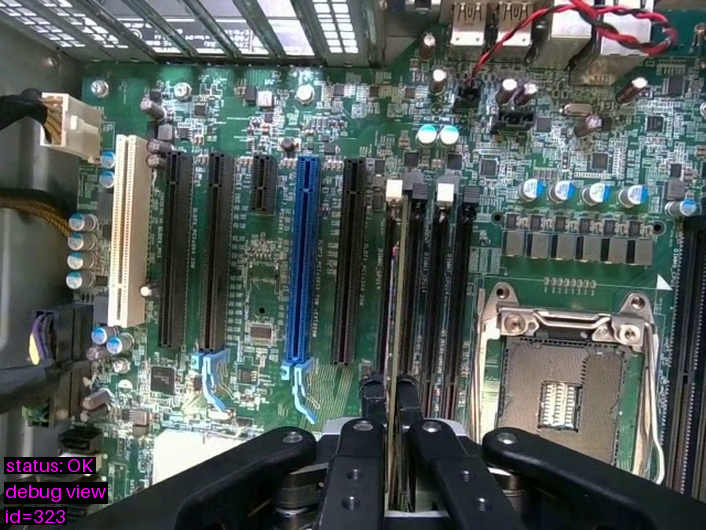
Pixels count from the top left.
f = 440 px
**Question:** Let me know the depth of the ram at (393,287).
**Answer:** 191mm

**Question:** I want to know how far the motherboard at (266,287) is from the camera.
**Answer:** 201mm

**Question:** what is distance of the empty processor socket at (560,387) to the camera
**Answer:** 187mm

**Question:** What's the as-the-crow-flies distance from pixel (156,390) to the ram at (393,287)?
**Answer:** 125mm

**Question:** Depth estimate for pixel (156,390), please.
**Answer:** 208mm

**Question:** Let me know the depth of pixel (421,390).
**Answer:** 192mm

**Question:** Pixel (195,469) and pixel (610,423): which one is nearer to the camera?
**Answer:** pixel (195,469)

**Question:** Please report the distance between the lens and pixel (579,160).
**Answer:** 184mm

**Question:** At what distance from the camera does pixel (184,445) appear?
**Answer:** 201mm

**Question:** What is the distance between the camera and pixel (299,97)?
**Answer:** 196mm

